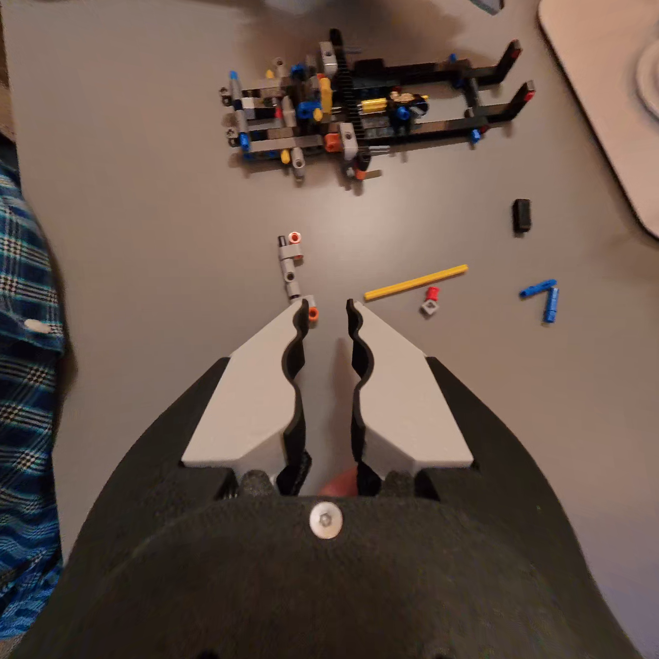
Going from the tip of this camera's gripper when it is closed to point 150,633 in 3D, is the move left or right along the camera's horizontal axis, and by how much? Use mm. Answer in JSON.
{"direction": "left", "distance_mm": 25}

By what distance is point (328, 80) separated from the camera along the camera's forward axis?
175mm

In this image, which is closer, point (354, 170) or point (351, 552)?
point (351, 552)

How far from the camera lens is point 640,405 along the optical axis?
0.18 m

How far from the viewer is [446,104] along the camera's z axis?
0.674 ft

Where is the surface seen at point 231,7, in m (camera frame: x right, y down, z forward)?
(-0.074, -0.245, 0.210)

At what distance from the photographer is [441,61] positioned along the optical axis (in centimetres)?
21.1

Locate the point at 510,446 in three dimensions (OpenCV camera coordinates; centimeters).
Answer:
(4.4, 2.8, 6.7)

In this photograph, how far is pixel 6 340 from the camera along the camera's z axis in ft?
0.43

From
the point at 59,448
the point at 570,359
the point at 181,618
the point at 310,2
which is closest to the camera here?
the point at 181,618

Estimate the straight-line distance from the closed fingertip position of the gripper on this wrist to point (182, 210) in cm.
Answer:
12.2

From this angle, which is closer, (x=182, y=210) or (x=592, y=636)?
(x=592, y=636)

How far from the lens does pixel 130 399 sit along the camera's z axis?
0.544 ft

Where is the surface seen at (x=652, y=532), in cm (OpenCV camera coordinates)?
(19.4, 12.2, 16.6)

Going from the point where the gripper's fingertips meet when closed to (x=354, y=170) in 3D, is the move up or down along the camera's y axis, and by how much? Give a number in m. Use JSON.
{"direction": "up", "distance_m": 0.094}

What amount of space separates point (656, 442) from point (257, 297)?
0.883ft

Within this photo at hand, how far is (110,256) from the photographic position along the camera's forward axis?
0.18 metres

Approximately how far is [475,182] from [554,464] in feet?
0.63

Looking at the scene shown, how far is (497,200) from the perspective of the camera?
0.642ft

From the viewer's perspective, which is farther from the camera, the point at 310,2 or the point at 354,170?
the point at 310,2

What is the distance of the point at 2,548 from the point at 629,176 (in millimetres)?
478

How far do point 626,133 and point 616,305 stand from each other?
132 mm

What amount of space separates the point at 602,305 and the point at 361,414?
21.3 cm

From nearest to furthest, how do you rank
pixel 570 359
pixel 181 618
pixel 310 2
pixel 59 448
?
pixel 181 618
pixel 59 448
pixel 570 359
pixel 310 2

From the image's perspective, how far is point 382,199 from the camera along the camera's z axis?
0.19 metres

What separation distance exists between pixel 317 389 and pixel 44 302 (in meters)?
0.16

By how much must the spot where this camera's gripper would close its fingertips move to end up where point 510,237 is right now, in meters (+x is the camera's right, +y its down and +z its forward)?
(0.125, -0.049, 0.040)
